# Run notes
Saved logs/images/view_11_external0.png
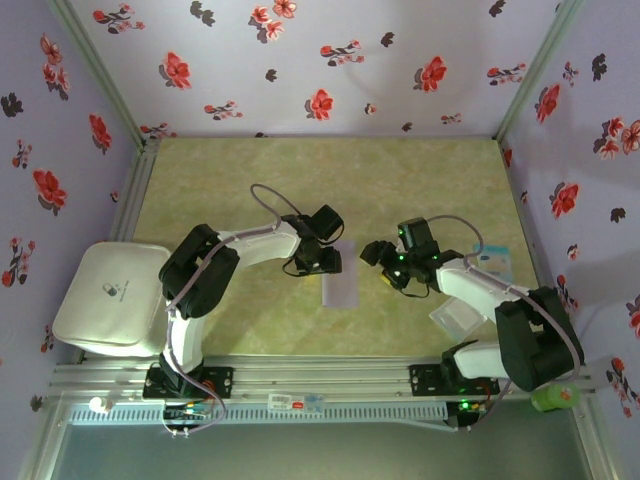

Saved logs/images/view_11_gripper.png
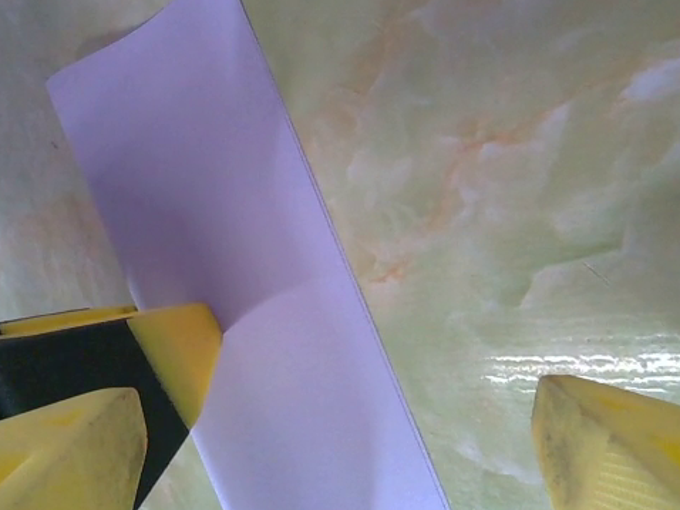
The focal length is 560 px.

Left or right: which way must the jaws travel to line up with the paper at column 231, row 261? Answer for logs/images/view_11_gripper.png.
left
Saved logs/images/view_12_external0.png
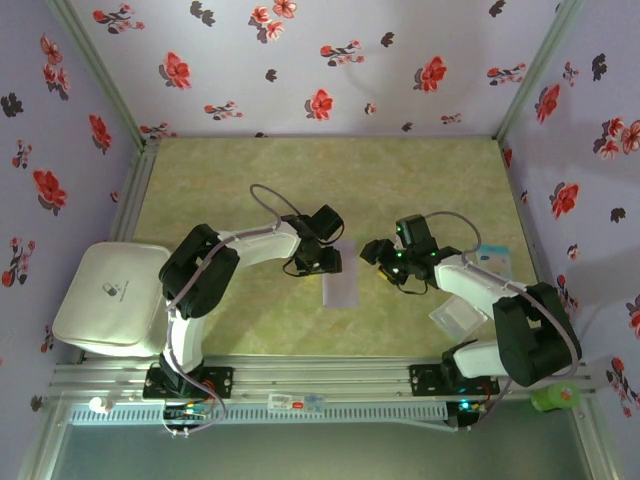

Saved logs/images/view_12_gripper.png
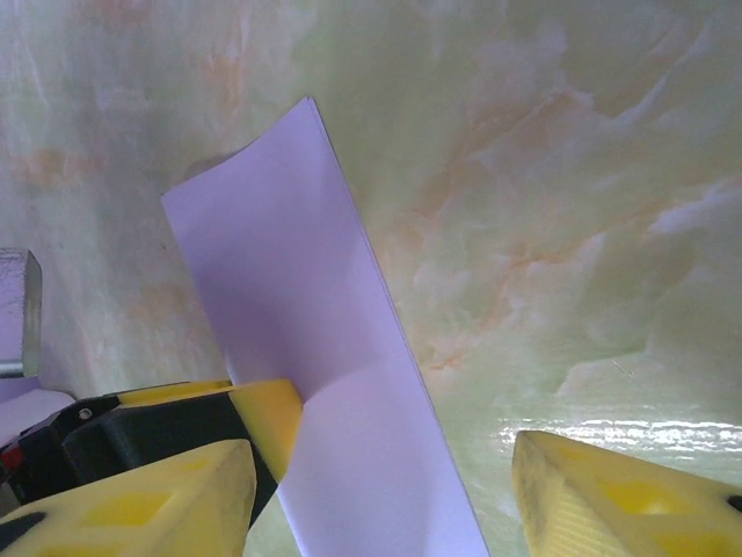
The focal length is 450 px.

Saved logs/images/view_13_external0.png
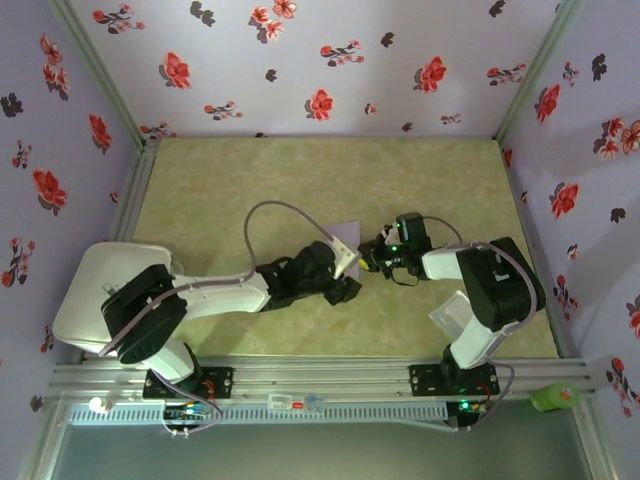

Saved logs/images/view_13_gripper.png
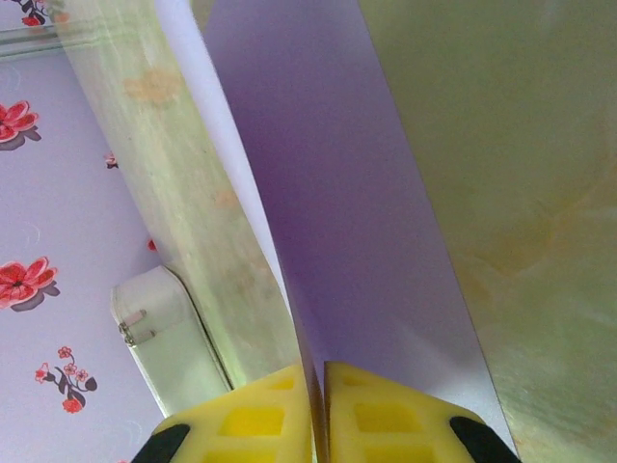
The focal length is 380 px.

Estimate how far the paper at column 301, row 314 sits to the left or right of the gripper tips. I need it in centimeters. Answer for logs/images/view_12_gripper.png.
left 3.1
